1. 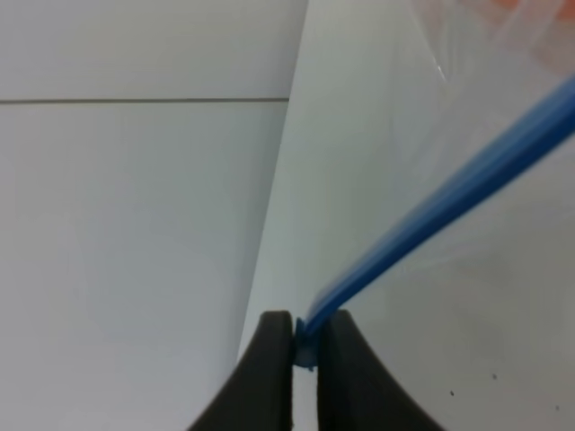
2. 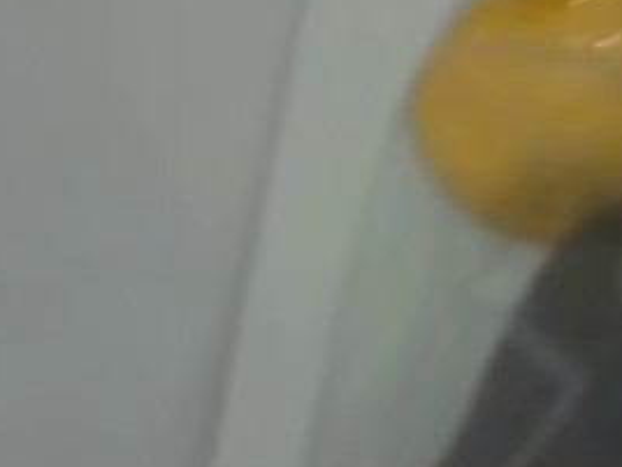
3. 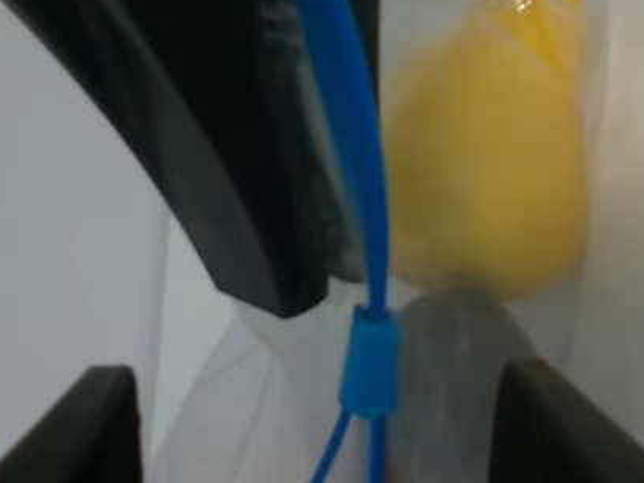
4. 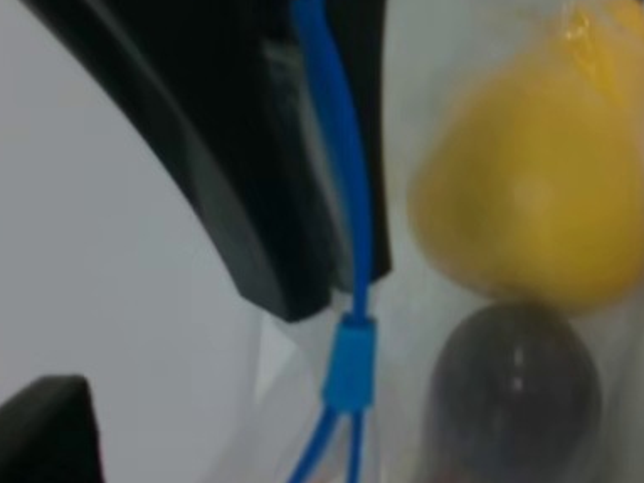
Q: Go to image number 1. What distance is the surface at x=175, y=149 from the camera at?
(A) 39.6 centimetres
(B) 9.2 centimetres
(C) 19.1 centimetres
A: (A) 39.6 centimetres
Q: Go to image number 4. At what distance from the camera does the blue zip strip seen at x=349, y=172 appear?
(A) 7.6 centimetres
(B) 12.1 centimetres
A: (B) 12.1 centimetres
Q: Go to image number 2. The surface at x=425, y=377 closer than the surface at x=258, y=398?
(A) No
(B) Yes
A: (B) Yes
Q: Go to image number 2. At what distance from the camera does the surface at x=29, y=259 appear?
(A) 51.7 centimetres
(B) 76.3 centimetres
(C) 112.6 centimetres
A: (A) 51.7 centimetres
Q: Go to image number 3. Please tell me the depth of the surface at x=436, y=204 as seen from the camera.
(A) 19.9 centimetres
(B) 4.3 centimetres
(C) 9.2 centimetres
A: (A) 19.9 centimetres
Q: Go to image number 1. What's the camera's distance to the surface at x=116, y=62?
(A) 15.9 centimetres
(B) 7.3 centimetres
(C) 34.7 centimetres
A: (C) 34.7 centimetres
